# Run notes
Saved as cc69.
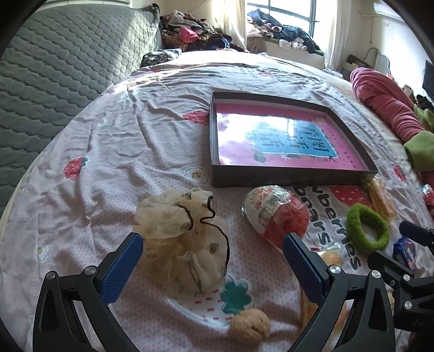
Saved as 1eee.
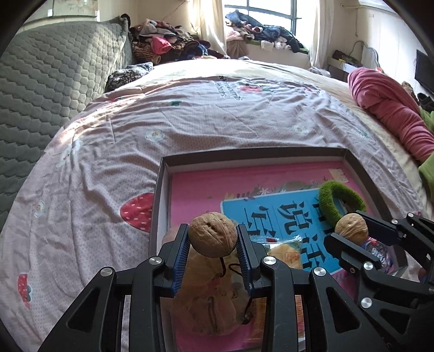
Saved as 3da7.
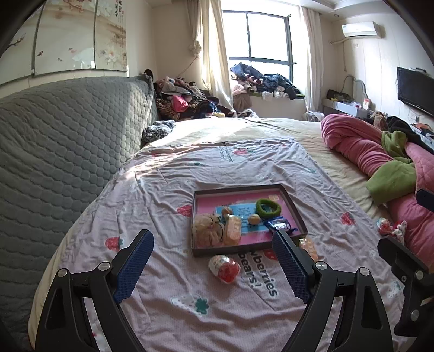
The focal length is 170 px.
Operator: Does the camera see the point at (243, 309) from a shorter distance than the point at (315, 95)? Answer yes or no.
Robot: yes
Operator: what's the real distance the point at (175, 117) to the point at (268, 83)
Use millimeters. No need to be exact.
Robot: The distance is about 1901 millimetres.
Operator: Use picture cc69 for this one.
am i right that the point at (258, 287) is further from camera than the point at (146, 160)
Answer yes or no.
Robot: no
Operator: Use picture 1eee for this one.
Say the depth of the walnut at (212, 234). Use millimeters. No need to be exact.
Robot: Its depth is about 101 millimetres.
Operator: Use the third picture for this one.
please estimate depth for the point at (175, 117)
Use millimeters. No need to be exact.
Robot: It's 1667 millimetres away.
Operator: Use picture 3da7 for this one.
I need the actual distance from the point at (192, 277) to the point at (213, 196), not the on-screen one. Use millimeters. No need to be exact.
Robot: ~294 millimetres
